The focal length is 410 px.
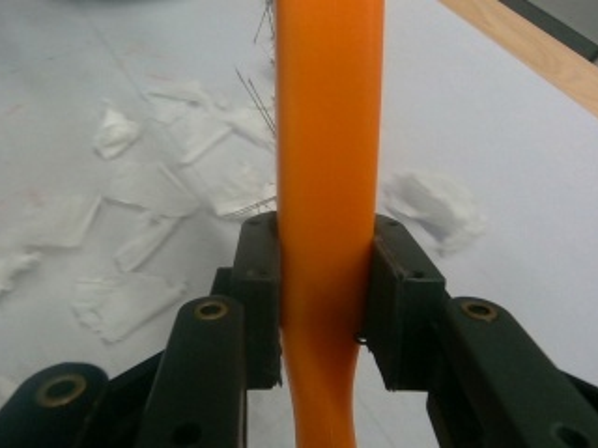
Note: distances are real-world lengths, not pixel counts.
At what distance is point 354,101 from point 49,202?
0.729 ft

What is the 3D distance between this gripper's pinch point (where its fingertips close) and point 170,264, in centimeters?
13.6

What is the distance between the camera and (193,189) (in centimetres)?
25.1

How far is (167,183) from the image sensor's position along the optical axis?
0.826 ft

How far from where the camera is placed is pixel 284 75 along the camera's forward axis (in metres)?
0.083

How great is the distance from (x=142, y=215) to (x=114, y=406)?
192mm

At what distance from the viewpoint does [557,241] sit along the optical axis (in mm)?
266

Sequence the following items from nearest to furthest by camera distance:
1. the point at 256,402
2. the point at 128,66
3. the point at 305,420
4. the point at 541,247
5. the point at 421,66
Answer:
1. the point at 305,420
2. the point at 256,402
3. the point at 541,247
4. the point at 128,66
5. the point at 421,66

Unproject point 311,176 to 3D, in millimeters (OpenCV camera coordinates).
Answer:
(2, -10, 86)

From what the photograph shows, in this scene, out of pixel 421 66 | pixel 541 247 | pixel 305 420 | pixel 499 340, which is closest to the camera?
pixel 499 340

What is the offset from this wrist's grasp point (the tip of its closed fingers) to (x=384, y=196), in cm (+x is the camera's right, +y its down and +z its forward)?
(5.0, -2.4, 15.3)

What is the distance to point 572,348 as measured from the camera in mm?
230

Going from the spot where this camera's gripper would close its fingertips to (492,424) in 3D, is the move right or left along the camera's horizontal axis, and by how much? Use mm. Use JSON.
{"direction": "right", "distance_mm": 20}

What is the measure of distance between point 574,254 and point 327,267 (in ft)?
0.786

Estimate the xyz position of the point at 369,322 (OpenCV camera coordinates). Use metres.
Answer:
(0.016, 0.022, 0.093)

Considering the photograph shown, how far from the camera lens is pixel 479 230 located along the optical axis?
0.260 m

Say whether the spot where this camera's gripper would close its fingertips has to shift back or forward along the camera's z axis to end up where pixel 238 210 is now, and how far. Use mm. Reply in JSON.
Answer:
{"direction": "forward", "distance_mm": 128}

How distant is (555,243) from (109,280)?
272mm

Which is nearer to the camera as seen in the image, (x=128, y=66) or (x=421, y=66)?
(x=128, y=66)

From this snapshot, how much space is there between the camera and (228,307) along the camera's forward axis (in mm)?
72

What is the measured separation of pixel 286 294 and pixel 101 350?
14.8 cm

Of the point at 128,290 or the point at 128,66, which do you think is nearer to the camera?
the point at 128,290

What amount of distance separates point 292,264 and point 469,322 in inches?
1.51

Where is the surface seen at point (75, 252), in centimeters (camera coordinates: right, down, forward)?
(-12.5, 1.6, 22.2)

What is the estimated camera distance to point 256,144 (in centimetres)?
27.6

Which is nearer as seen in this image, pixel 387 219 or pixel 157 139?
pixel 387 219

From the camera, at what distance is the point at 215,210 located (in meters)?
0.244
